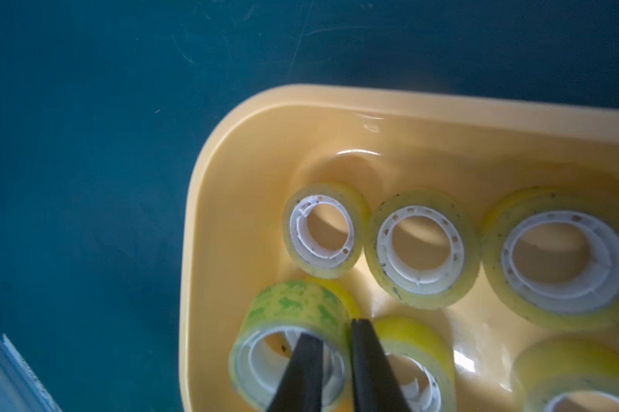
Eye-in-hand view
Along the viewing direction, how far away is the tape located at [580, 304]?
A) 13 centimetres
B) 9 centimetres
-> B) 9 centimetres
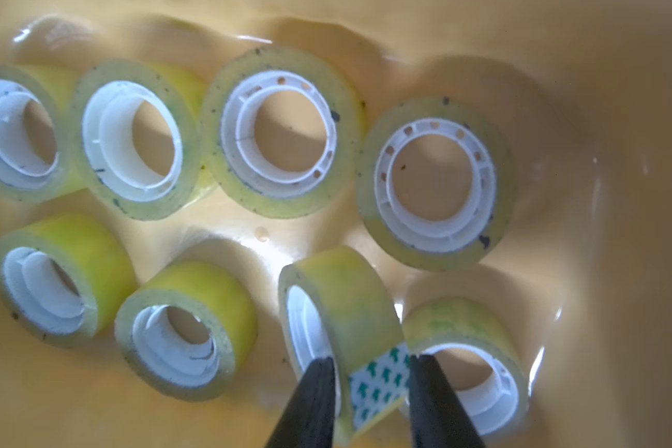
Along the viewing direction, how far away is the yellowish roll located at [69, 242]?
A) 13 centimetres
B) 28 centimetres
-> A) 13 centimetres
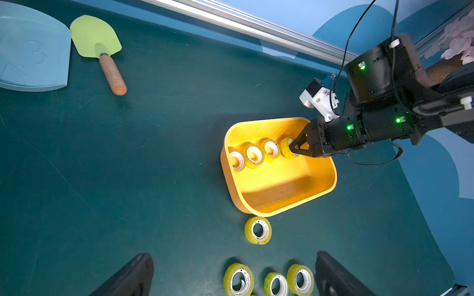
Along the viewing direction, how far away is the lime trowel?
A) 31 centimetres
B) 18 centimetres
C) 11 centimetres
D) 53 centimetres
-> A) 31 centimetres
